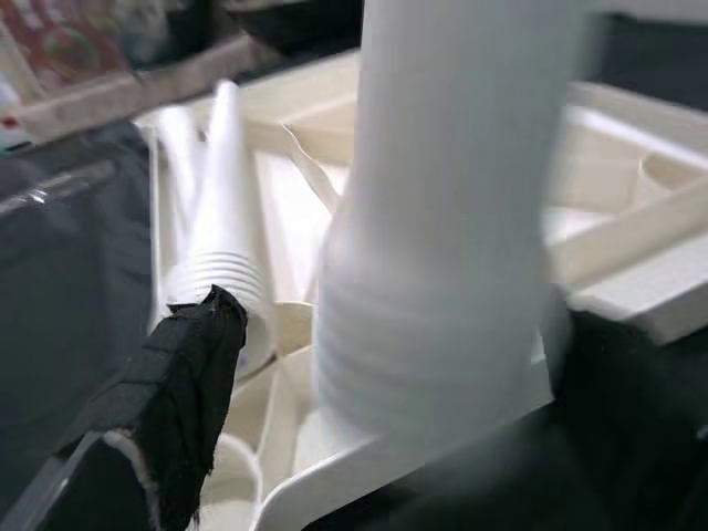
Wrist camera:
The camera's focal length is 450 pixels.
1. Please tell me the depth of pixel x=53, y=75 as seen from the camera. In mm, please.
roughly 918 mm
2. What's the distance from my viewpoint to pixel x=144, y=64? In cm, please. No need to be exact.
roughly 94 cm
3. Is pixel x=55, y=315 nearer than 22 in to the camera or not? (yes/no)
yes
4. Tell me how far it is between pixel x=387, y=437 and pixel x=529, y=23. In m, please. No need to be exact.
roughly 0.07 m
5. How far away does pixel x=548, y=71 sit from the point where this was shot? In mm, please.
roughly 64 mm
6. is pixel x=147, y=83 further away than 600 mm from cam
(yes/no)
yes
